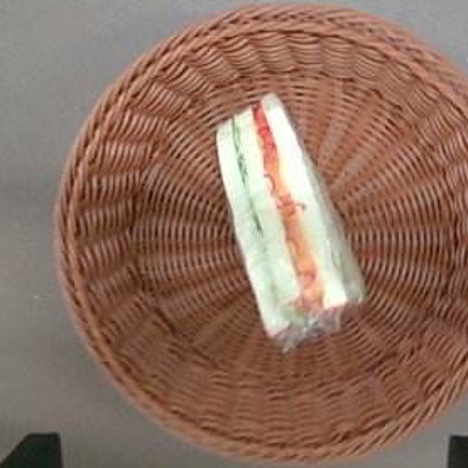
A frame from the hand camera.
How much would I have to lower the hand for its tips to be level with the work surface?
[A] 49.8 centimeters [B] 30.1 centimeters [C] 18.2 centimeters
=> B
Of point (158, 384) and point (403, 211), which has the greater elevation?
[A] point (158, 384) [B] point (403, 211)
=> A
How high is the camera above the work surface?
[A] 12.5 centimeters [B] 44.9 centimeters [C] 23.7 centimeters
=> B
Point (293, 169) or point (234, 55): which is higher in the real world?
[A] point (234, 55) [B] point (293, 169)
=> B
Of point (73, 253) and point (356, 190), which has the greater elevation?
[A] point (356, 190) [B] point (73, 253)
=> B
